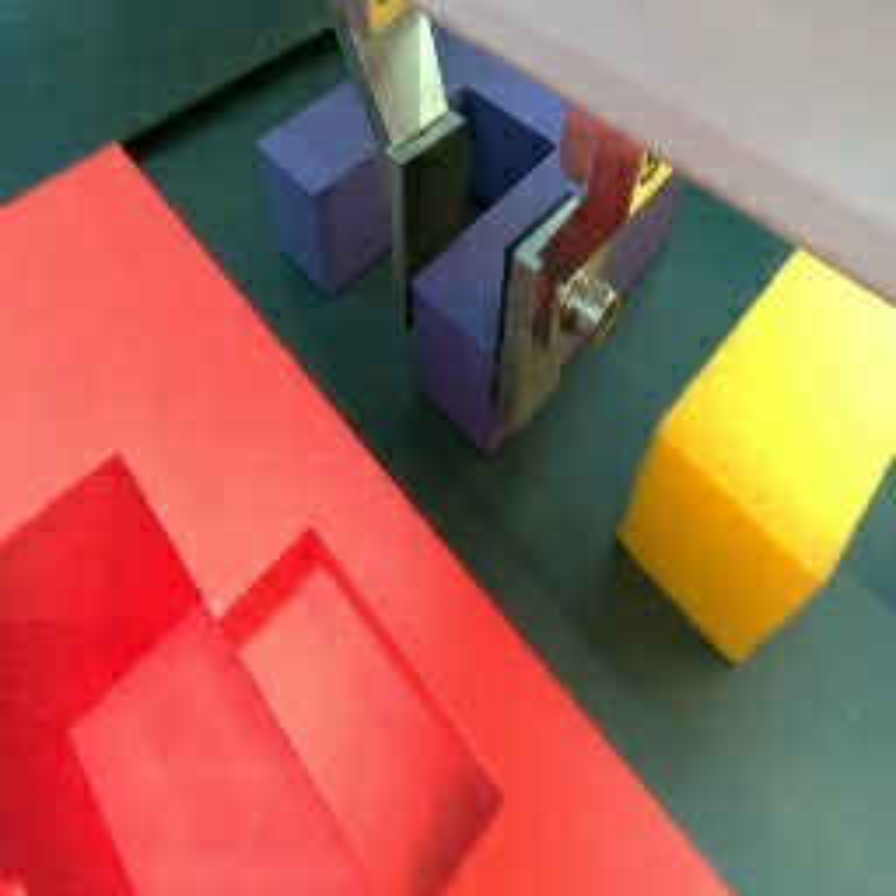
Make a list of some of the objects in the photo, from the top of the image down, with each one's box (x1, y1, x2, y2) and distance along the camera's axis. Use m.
- red box with cutouts: [0, 147, 724, 896]; 0.122 m
- yellow block: [620, 252, 896, 662]; 0.107 m

